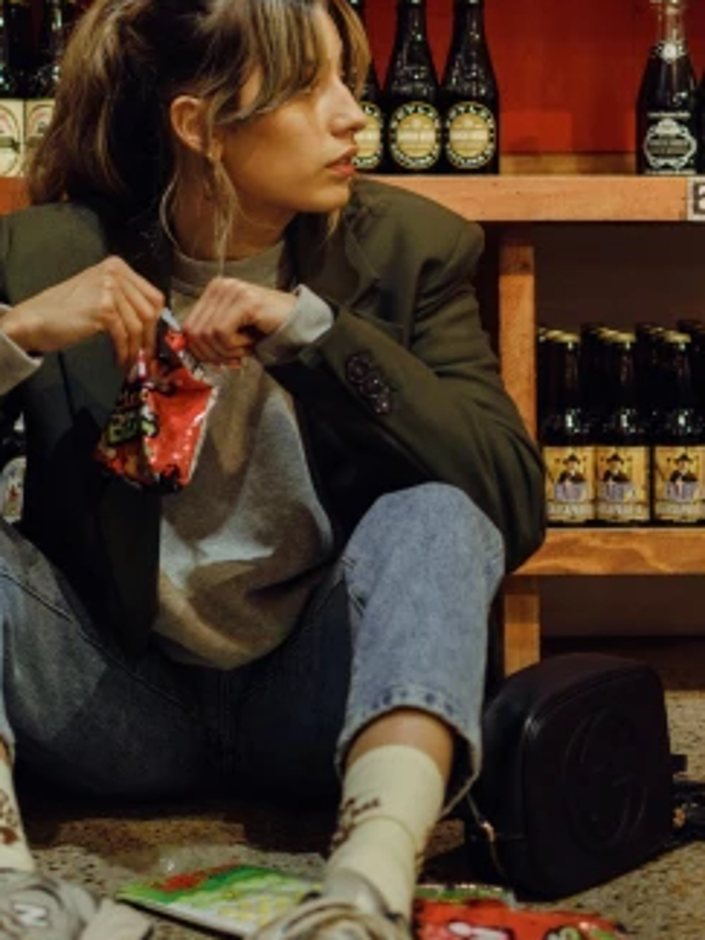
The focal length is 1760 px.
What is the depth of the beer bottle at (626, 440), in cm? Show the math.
Edges: (623, 333), (622, 526)
True size ≈ 30.6 cm
Apparent size = √((623 − 622)² + (526 − 333)²) = 193 px
Distance = focal length × true size / apparent size = 1760 × 30.6 / 193 = 279.0 cm
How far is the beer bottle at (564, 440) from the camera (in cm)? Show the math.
Edges: (559, 332), (574, 526)
True size ≈ 31.3 cm
Apparent size = √((574 − 559)² + (526 − 332)²) = 195 px
Distance = focal length × true size / apparent size = 1760 × 31.3 / 195 = 282.5 cm
